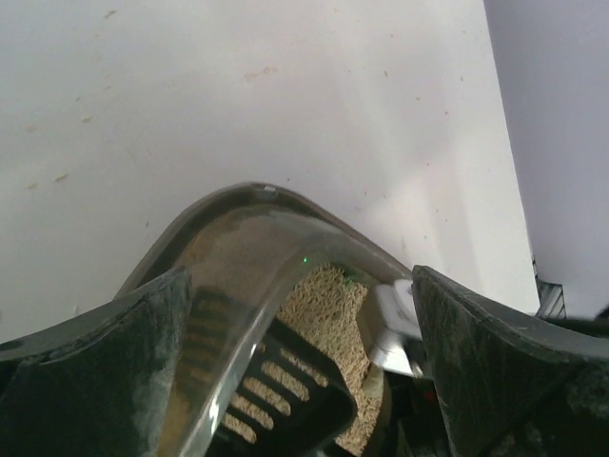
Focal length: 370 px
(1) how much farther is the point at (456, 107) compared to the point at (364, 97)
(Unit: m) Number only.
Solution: 0.102
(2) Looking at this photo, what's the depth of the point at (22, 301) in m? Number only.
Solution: 0.181
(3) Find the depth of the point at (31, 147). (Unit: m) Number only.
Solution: 0.181
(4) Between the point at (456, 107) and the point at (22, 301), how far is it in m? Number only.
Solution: 0.446
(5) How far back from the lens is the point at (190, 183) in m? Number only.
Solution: 0.233
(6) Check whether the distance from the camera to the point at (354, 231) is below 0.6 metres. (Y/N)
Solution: Y.
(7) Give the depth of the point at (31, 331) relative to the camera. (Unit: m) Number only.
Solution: 0.184
